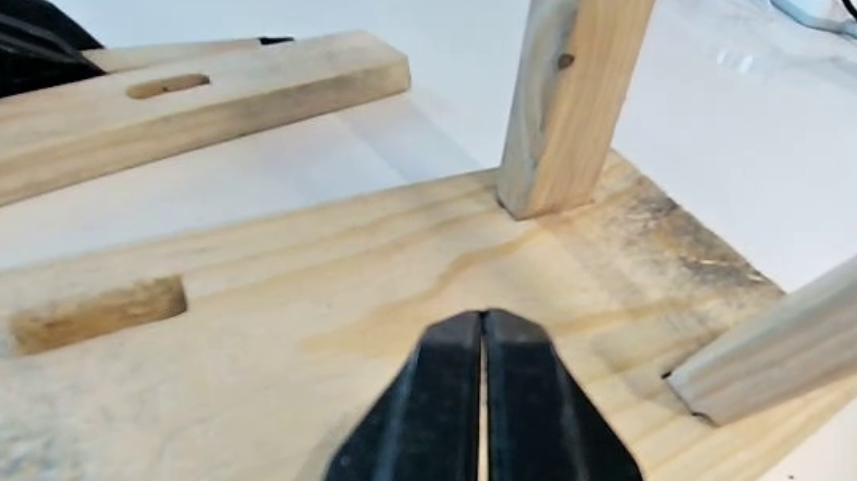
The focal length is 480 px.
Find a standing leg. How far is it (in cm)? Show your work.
Location: (584, 54)
Edge pixels: (523, 44), (633, 66)
Apparent span = sqrt((633 - 523)^2 + (66 - 44)^2) = 112 px
Actual span: about 3.6 cm
Distance = focal length * actual span / apparent span = 480 * 3.6 / 112 = 15.4 cm
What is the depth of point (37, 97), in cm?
18.5
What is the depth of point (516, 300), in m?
0.147
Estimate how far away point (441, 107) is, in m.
0.264
